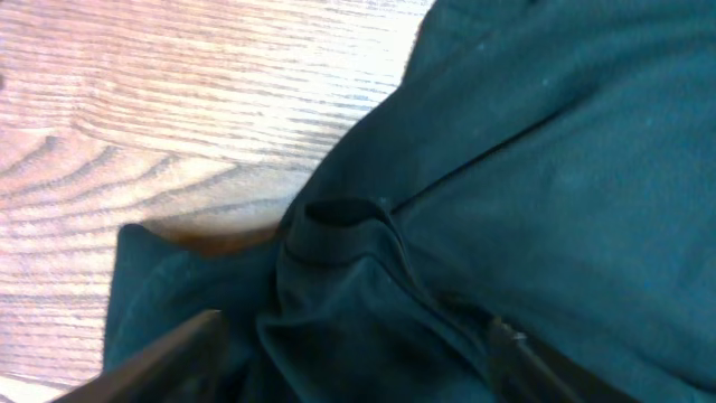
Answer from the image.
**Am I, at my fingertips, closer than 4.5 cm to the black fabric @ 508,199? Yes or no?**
No

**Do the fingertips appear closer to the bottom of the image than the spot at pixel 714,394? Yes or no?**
No

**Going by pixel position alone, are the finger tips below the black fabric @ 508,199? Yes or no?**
Yes

